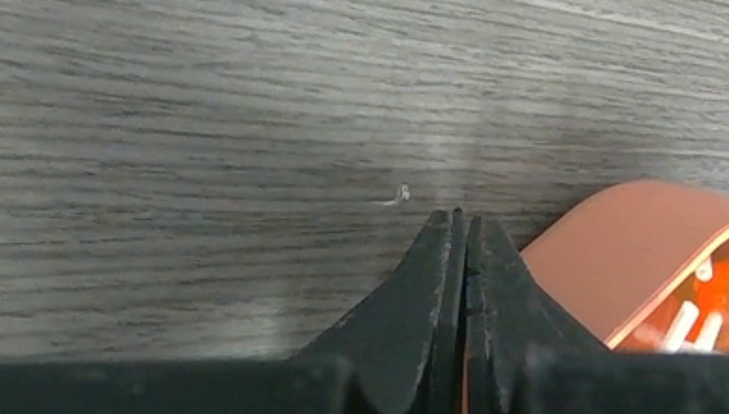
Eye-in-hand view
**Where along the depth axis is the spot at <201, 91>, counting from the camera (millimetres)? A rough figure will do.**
137 millimetres.

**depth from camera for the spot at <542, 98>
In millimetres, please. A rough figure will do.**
173 millimetres.

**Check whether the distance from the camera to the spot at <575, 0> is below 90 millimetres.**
No.

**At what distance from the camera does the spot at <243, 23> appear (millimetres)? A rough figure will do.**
138 millimetres.

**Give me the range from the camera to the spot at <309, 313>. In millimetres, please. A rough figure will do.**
157 millimetres.

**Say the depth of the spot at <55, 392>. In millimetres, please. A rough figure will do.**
36 millimetres.

